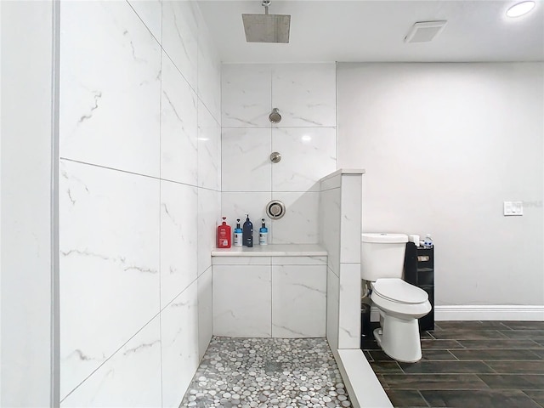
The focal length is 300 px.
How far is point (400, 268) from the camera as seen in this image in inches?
96.3

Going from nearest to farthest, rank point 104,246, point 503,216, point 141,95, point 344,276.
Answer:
point 104,246
point 141,95
point 344,276
point 503,216

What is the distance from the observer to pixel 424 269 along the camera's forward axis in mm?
2514

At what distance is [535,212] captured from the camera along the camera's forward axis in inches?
106

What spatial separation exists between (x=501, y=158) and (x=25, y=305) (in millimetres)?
3386

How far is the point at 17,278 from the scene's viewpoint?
0.58 meters

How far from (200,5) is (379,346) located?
2645 millimetres

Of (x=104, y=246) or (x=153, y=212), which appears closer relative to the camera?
(x=104, y=246)

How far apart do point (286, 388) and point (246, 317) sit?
2.28 ft

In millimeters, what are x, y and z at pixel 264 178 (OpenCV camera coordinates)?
(-66, -230, 2750)

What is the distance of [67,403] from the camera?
0.69 m

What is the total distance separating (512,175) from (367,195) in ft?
4.31

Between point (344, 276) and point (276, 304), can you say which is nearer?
point (344, 276)

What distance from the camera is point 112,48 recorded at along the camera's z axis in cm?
87

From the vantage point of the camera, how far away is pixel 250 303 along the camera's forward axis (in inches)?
90.7

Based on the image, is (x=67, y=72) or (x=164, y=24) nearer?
(x=67, y=72)

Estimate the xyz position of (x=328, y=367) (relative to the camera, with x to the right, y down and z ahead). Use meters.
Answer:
(0.36, 1.03, 1.89)

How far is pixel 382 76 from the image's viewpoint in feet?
8.99

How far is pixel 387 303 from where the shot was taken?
2.07m

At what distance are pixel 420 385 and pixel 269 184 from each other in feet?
5.97

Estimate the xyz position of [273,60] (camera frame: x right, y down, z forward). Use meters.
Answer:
(0.01, -1.29, 2.70)

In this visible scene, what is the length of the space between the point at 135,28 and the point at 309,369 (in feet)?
6.47

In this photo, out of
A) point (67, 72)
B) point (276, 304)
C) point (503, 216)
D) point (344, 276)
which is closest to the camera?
point (67, 72)
